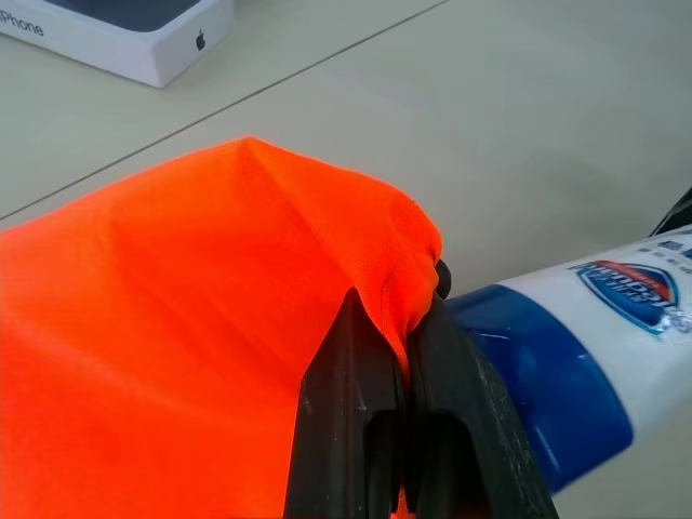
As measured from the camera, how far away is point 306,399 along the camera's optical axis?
63 millimetres

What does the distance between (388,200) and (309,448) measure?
0.048m

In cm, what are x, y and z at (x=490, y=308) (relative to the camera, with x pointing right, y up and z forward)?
(3.1, -1.0, 9.1)

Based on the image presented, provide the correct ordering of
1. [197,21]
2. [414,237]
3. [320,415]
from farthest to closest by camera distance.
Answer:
[197,21], [414,237], [320,415]

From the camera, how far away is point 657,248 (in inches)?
4.93

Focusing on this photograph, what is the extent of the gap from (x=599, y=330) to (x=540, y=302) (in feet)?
0.045

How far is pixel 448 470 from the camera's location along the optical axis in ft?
0.197

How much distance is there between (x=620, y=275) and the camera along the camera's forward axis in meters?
0.112

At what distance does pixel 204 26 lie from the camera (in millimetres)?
277

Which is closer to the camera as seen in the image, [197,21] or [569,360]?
[569,360]

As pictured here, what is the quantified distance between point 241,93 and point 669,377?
25.4 cm

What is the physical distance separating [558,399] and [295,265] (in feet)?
0.203

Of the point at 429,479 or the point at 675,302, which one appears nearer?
the point at 429,479

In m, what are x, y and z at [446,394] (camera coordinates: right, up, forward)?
(0.015, -0.020, 0.062)

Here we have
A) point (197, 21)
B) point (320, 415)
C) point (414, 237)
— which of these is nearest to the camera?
point (320, 415)

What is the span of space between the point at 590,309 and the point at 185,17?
0.279m

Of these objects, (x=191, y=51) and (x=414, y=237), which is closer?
(x=414, y=237)

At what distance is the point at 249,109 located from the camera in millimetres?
255

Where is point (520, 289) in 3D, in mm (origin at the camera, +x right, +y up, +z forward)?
(41, -7, 100)

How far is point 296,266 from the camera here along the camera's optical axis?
10.1 centimetres

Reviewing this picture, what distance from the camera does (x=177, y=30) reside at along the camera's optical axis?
0.258m

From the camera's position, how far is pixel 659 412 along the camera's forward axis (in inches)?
3.54
